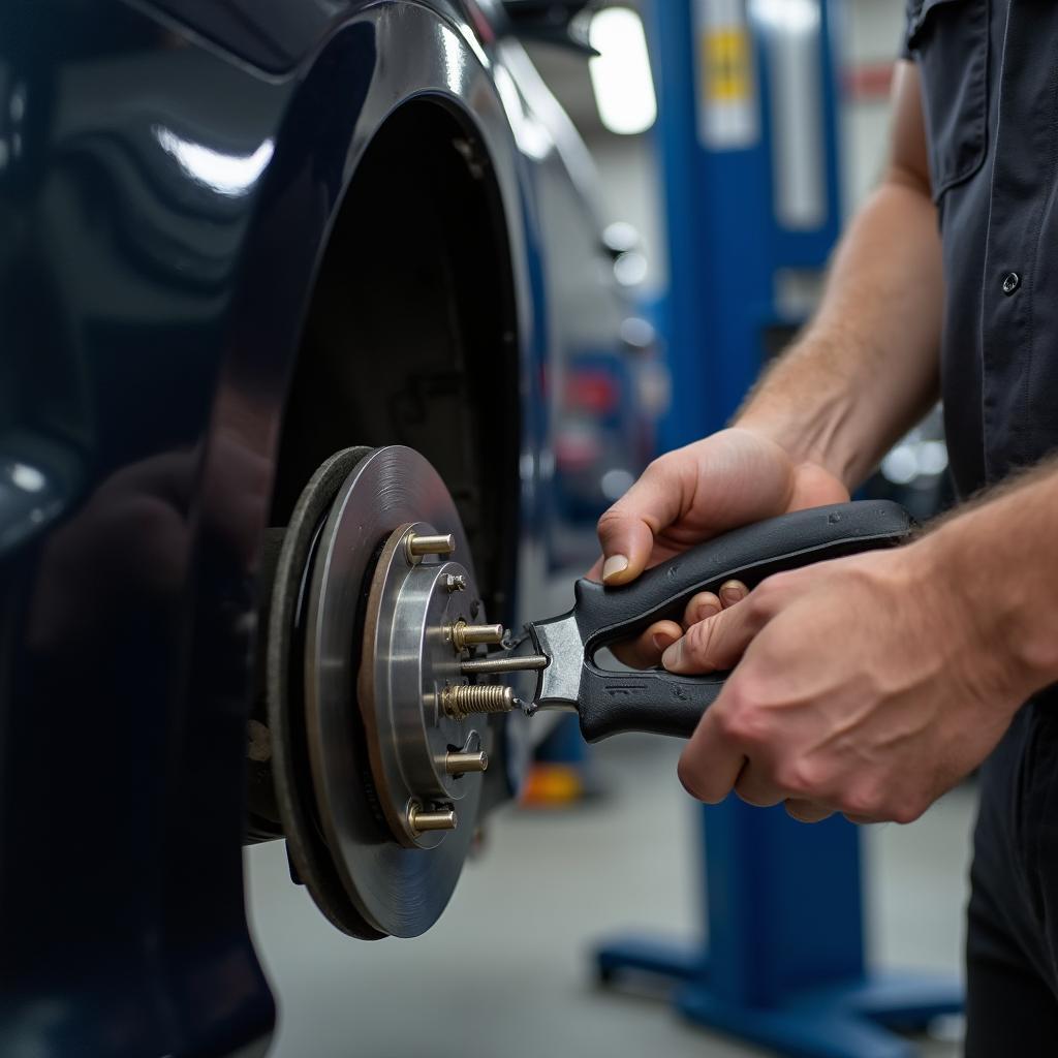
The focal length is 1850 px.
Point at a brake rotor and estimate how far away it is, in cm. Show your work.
Location: (378, 692)
Opposite edges: (373, 450), (382, 933)
Apparent span = sqrt((382 - 373)**2 + (933 - 450)**2) = 483 px
Real span ~ 25.7 cm
Distance from the camera = focal length * real span / apparent span = 1850 * 25.7 / 483 = 98.4 cm
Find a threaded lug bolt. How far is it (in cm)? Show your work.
Location: (476, 699)
Opposite edges: (441, 702), (515, 697)
Apparent span = sqrt((515 - 441)**2 + (702 - 697)**2) = 74 px
Real span ~ 4.0 cm
Distance from the camera = focal length * real span / apparent span = 1850 * 4.0 / 74 = 100.0 cm
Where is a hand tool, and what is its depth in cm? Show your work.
Location: (668, 602)
Opposite edges: (526, 704), (888, 500)
Apparent span = sqrt((888 - 526)**2 + (704 - 500)**2) = 416 px
Real span ~ 23.6 cm
Distance from the camera = focal length * real span / apparent span = 1850 * 23.6 / 416 = 105.0 cm
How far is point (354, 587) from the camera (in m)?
0.99
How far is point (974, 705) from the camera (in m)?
0.90
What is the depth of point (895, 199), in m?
1.37
